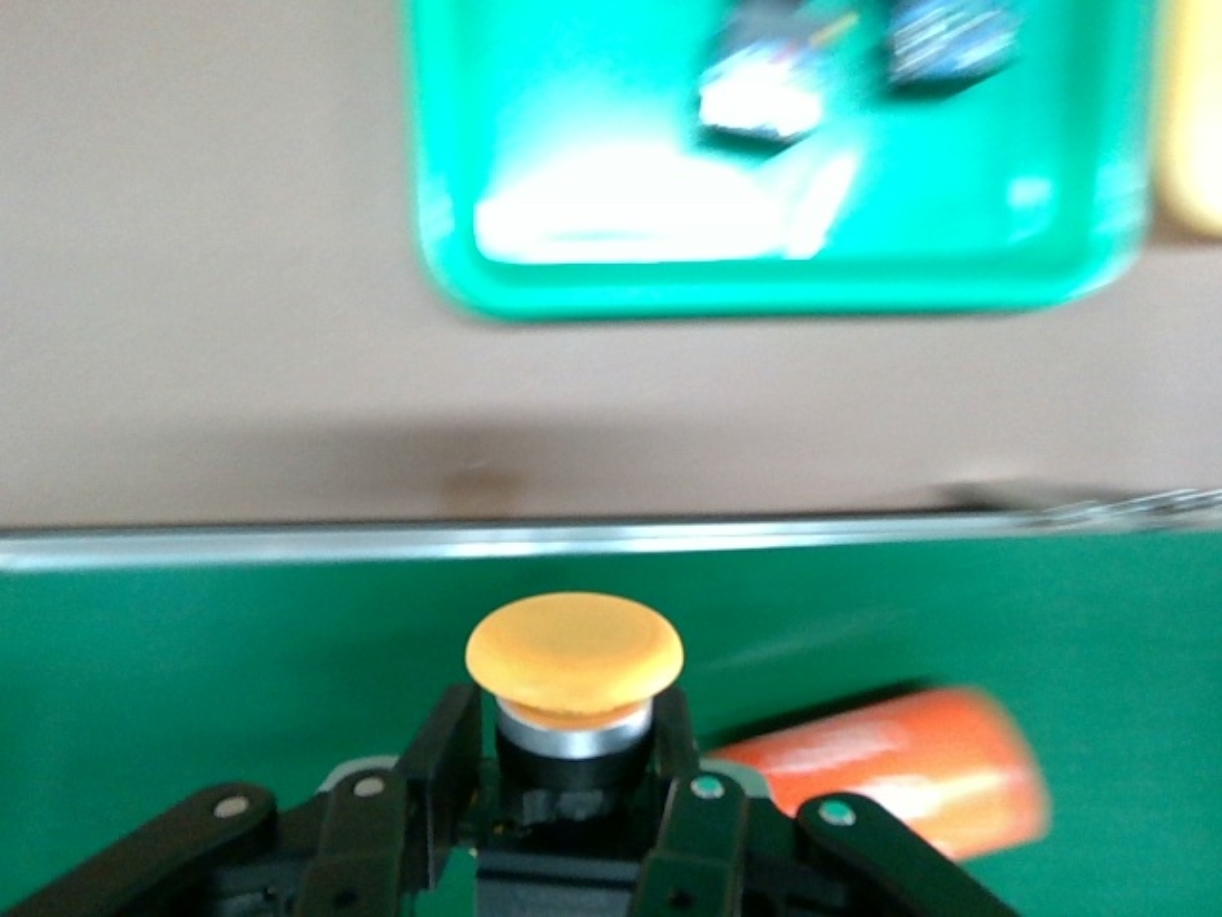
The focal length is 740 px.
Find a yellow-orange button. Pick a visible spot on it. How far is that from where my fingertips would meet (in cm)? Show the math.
Where the fingertips would meet: pixel (567, 730), depth ~ 16.4 cm
Yellow-orange button: pixel (569, 658), depth ~ 12.9 cm
Ahead = object depth - fingertip depth = 12.9 - 16.4 = -3.5 cm
Right of the fingertips ~ 0.3 cm
Down from the fingertips ~ -2.6 cm
Total distance = sqrt(ahead**2 + right**2 + down**2) = sqrt((-3.5)**2 + 0.3**2 + (-2.6)**2) = 4.4 cm
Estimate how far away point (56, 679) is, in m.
0.217
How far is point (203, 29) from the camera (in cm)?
25.2
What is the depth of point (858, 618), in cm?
23.5
